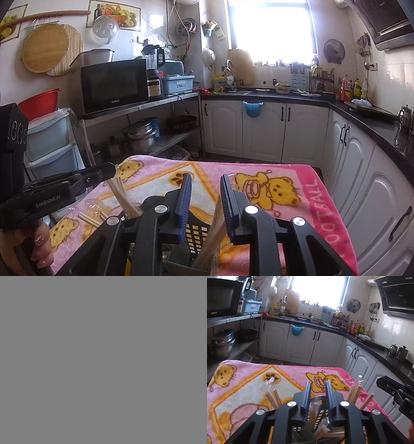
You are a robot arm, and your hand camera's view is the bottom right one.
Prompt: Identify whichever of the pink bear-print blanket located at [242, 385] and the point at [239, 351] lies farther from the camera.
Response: the point at [239, 351]

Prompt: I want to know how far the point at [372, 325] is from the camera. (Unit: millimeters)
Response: about 1567 mm

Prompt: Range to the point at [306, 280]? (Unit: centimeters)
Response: about 162.1 cm

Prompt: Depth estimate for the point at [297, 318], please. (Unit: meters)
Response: about 1.733 m

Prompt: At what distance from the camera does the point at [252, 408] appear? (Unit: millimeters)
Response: about 283 mm

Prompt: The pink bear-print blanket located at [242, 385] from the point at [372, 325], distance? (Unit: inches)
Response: about 79.5 in

